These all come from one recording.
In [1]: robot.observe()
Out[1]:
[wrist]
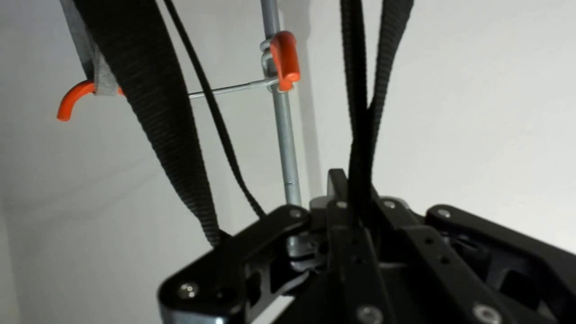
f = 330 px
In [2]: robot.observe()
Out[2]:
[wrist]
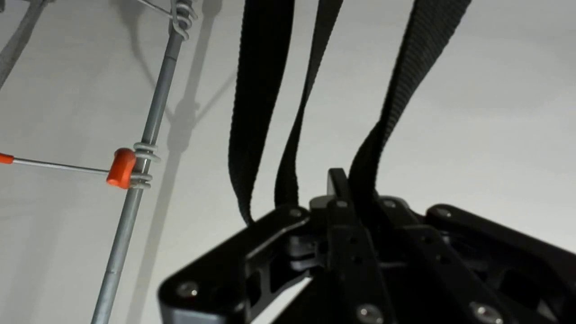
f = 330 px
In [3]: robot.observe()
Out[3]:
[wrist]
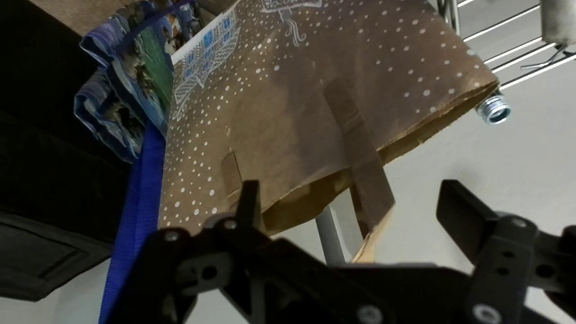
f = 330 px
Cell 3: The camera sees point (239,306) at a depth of 10.8 centimetres.
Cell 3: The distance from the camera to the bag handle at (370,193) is 19.6 centimetres.
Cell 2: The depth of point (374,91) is 83.5 centimetres.
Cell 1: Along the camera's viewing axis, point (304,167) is 73.0 centimetres out.
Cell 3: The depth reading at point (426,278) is 9.3 centimetres.
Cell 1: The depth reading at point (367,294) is 7.5 centimetres.
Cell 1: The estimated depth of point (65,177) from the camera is 108.2 centimetres.
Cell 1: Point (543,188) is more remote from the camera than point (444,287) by 48.3 centimetres.
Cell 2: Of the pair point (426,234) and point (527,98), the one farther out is point (527,98).
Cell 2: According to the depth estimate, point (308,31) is 89.9 centimetres from the camera.
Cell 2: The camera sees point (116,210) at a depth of 80.3 centimetres.
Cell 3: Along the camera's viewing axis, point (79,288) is 122.3 centimetres out.
